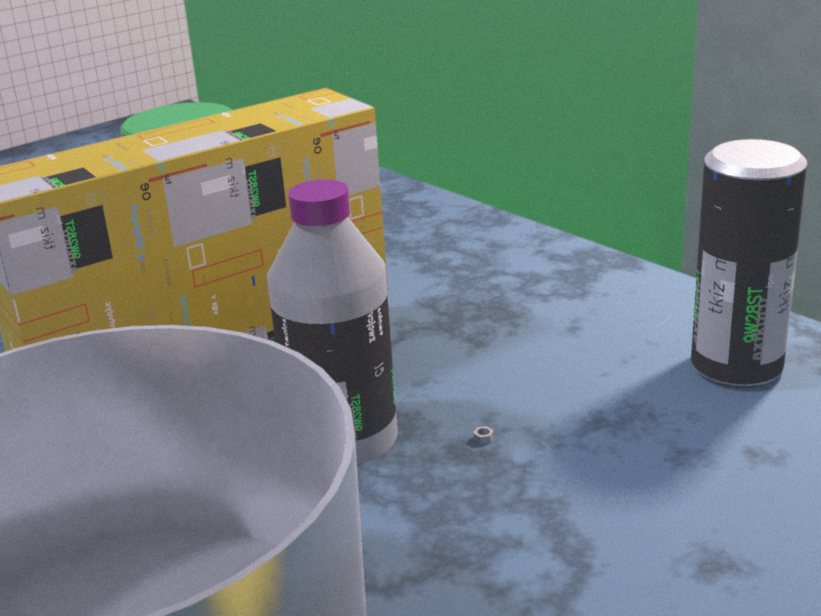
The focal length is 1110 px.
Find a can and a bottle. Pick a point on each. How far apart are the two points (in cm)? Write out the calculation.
Can: pixel (746, 261), depth ≈ 59.9 cm
Bottle: pixel (337, 308), depth ≈ 55.0 cm
Difference across the image ≈ 21.9 cm
Depth difference = 59.9 - 55.0 = 4.9 cm
Total distance = √(difference across the image² + depth difference²) = √(21.9² + 4.9²) = 22.4 cm
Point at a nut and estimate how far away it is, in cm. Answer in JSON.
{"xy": [483, 435], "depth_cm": 61.1}
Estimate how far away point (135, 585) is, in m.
0.512
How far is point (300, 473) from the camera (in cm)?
49.8
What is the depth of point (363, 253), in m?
0.558
